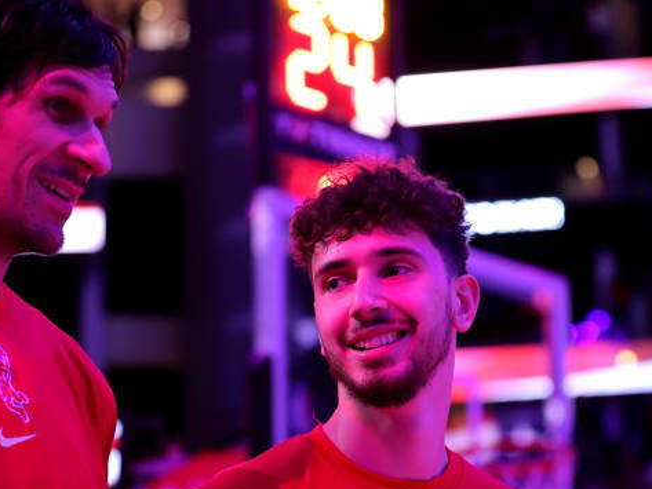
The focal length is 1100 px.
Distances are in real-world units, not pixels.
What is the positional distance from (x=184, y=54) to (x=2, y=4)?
11999 mm

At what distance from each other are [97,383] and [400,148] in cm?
429

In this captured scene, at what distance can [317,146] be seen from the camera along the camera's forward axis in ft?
16.8

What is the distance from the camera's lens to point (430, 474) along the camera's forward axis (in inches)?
88.2

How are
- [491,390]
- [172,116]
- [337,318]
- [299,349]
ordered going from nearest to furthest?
[337,318]
[299,349]
[172,116]
[491,390]

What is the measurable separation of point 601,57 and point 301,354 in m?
8.86

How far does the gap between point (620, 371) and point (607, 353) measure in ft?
1.15

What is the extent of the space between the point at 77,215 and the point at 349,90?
7.20 meters

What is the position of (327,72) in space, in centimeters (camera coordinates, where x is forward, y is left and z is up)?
(548, -1, 86)

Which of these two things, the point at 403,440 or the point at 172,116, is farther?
the point at 172,116

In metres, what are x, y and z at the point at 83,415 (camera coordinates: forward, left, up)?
(1.99, 0.44, -0.31)

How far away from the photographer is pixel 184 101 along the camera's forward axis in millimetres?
13175

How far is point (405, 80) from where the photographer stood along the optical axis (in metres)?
11.6

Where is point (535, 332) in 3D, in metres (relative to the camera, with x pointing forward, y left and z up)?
(17.20, -3.25, -1.37)

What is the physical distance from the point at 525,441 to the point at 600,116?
39.1ft

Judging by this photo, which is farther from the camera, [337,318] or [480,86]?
[480,86]

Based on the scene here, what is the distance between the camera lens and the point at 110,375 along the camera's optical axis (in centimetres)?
1339

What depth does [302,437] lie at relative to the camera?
7.42 feet

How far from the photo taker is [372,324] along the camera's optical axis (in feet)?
7.03

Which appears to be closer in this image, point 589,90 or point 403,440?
point 403,440

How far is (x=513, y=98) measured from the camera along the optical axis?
1426 centimetres

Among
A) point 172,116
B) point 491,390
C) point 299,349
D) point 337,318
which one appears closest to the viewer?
point 337,318

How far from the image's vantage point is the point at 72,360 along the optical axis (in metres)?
2.06
